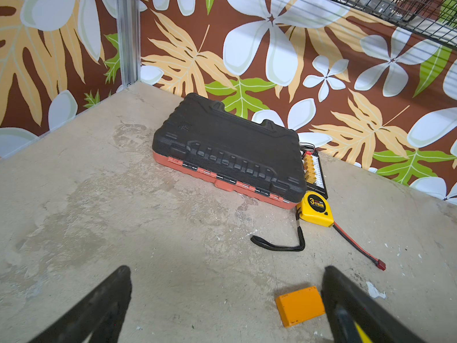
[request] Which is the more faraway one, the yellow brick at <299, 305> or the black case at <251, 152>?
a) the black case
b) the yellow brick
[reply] a
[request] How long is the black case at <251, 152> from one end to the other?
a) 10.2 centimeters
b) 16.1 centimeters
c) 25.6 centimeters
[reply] c
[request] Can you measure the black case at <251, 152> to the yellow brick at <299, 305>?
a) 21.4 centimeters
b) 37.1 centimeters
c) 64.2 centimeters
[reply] a
